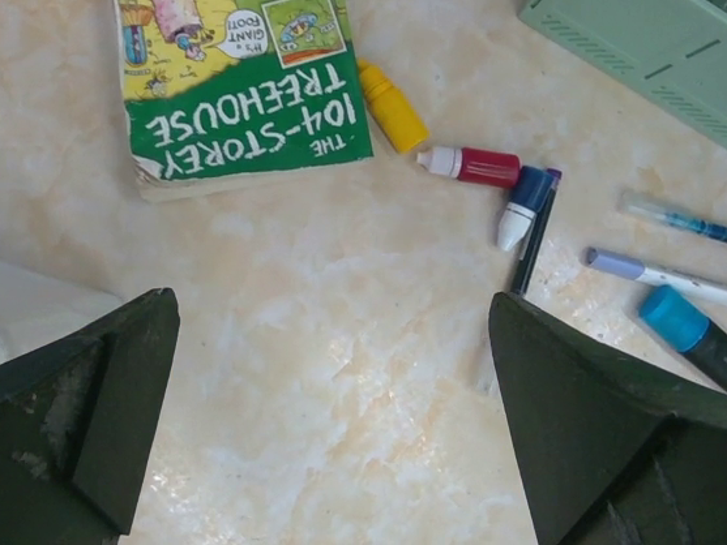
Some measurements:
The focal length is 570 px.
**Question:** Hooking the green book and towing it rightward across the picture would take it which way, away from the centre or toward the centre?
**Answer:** Toward the centre

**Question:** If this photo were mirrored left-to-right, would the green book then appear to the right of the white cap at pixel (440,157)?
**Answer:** Yes

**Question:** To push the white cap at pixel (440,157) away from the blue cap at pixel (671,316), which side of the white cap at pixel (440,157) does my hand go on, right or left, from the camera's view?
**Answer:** Right

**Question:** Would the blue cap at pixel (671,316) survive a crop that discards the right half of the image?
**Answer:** No

